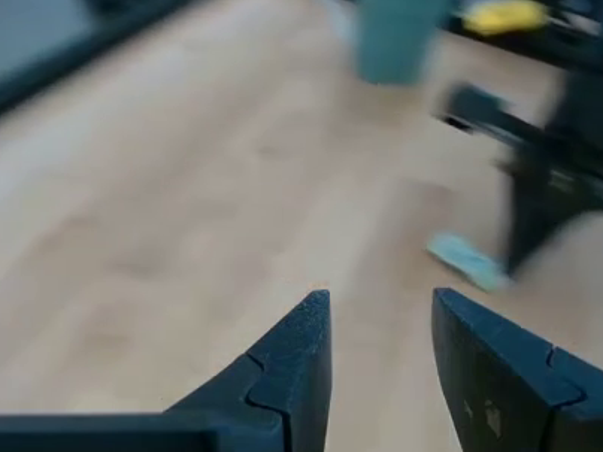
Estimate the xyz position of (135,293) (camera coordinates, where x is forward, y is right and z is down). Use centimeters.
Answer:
(29.9, -10.0, 4.0)

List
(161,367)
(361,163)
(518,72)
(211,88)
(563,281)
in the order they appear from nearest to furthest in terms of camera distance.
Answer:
(161,367)
(563,281)
(361,163)
(211,88)
(518,72)

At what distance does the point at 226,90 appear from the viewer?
0.45 m

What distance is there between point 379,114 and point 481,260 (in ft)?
0.59

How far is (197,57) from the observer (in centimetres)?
48.7

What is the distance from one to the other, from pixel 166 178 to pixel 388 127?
200 mm

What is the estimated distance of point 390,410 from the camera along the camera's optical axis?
26.0 centimetres

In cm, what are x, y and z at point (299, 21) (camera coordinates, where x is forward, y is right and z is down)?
(55.7, -0.2, -23.7)

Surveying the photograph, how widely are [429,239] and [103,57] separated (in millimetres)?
351

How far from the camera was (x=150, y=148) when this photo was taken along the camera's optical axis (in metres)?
0.39

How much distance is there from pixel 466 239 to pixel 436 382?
0.391 ft

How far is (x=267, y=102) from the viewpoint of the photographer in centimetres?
44.6

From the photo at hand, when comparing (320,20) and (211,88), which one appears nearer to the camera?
(211,88)

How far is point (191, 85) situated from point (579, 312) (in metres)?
0.37

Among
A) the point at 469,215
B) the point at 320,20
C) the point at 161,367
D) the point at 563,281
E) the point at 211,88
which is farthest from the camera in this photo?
the point at 320,20

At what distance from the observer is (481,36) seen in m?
0.57

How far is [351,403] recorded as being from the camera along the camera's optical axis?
26.2cm

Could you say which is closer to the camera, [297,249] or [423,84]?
[297,249]

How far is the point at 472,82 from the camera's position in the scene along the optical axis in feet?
1.65

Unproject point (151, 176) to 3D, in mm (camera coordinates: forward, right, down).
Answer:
(368, -111, -37)

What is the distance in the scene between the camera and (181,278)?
309 mm

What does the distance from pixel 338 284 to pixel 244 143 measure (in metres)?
0.15

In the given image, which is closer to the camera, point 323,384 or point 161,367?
point 323,384
